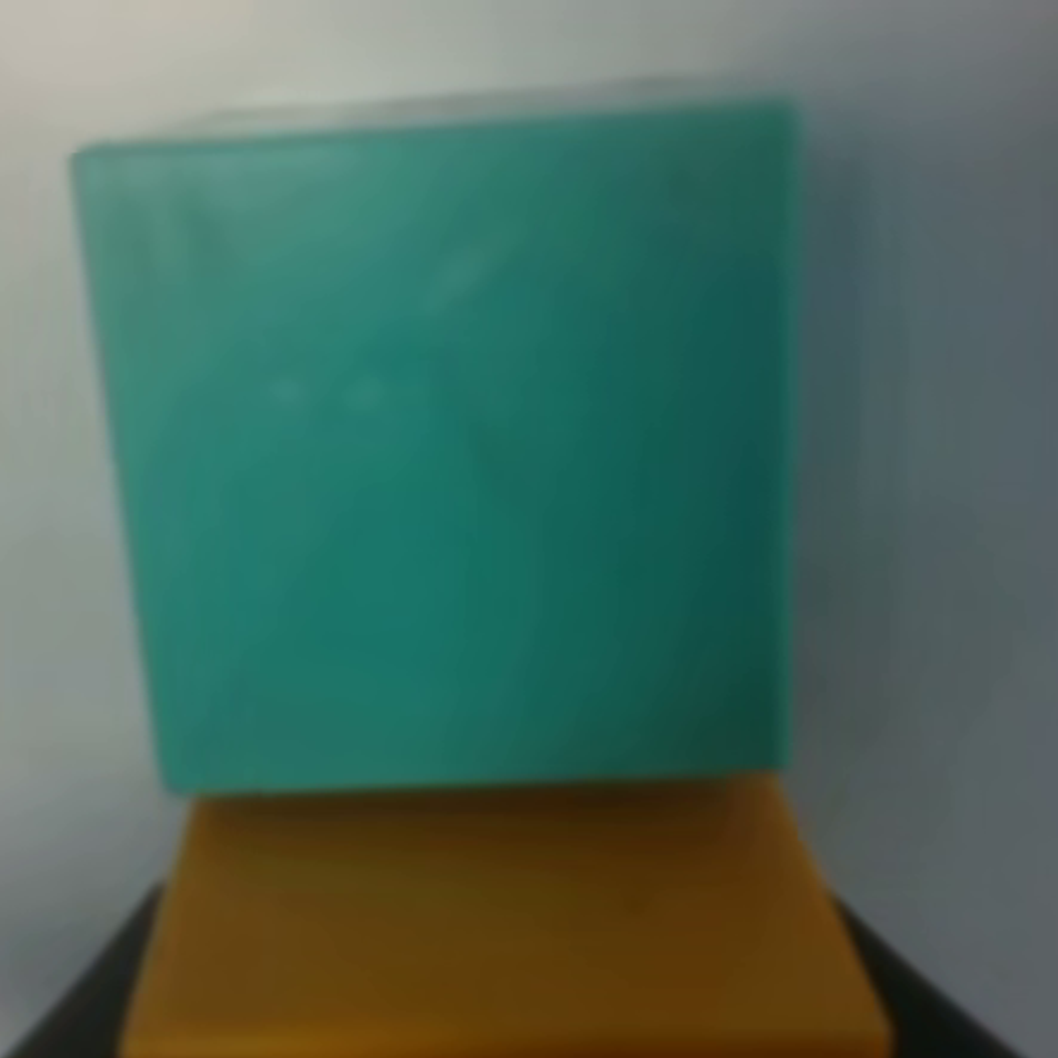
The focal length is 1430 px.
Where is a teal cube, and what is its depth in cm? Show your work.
Pixel: (450, 376)
Opposite edges: (433, 124), (478, 784)
Apparent size = sqrt((478 - 433)^2 + (784 - 124)^2) = 662 px
True size ≈ 4.3 cm
Depth = focal length * true size / apparent size = 1430 * 4.3 / 662 = 9.3 cm
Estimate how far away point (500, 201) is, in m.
0.086
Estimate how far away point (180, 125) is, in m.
0.120
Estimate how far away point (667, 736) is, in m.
0.097
